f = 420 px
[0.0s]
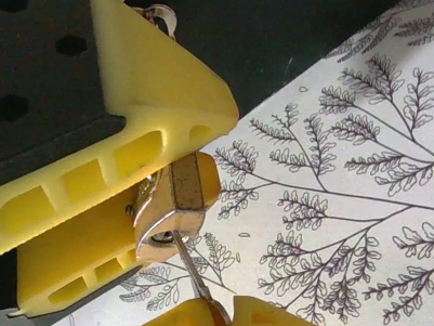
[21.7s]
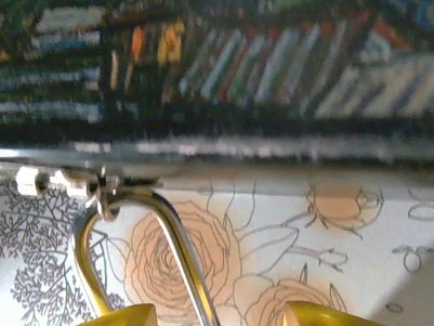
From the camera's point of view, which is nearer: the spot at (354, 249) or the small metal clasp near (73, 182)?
It's the small metal clasp near (73, 182).
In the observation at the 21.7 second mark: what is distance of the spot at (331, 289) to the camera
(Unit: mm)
Close to 122 mm.
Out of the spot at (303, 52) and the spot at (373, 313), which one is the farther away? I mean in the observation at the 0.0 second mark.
It's the spot at (303, 52).
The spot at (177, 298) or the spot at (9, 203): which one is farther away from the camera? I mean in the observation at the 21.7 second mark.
It's the spot at (9, 203).
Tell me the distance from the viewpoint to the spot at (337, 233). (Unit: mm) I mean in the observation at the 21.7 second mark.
123 mm.
